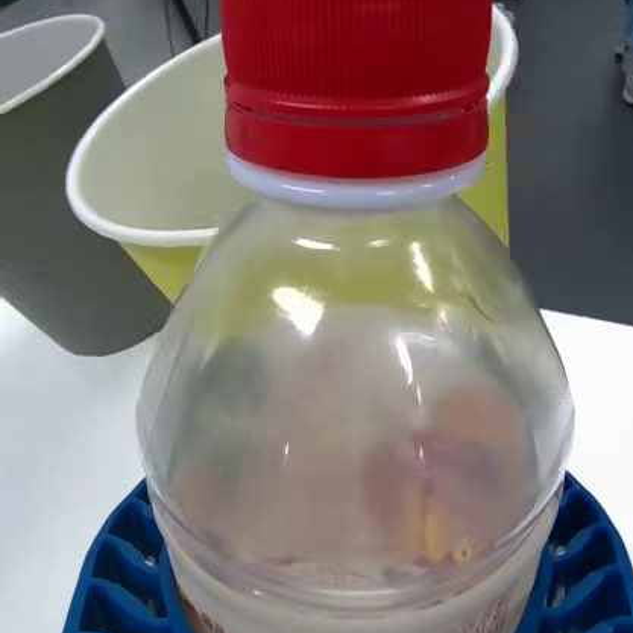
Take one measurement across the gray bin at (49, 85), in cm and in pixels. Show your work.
Physical size ≈ 28.5 cm
Edge pixels: (28, 24), (96, 354)
Size in pixels = √((96 - 28)² + (354 - 24)²) = 337 px
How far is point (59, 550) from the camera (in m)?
0.39
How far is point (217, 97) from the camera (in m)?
0.35
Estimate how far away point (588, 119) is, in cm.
182.2
